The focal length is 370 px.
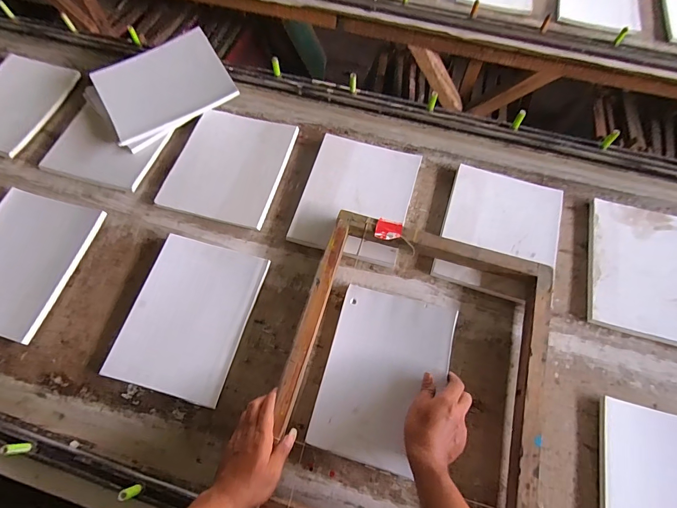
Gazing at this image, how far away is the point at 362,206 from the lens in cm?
74.8

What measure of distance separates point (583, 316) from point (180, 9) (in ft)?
6.021

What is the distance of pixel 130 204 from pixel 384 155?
1.751 feet

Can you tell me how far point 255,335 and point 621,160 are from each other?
82.0 cm

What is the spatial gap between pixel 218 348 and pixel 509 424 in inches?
19.43

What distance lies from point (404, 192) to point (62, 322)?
0.679 metres

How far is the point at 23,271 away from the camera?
67.8 centimetres

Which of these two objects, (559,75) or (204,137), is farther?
(559,75)

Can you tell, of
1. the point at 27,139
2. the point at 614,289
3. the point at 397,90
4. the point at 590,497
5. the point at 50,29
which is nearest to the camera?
the point at 590,497

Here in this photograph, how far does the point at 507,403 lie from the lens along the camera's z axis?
60.9cm

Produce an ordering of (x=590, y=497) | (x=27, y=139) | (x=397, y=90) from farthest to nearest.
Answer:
(x=397, y=90) → (x=27, y=139) → (x=590, y=497)

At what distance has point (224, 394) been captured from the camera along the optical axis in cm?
60.8

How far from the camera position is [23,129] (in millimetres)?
804

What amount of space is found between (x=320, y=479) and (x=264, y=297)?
30.7 centimetres

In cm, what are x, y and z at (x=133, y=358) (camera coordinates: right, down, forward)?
(-34.3, 17.6, 61.8)

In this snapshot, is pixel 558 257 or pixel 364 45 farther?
pixel 364 45

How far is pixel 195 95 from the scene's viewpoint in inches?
31.81

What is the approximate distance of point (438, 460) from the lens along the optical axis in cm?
49.0

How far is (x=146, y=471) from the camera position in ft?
1.859

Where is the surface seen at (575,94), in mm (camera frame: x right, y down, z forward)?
(917, -615, 1425)

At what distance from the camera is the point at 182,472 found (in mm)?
570

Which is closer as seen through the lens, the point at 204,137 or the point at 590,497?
the point at 590,497

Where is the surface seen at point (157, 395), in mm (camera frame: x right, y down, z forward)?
(-299, 234, 608)
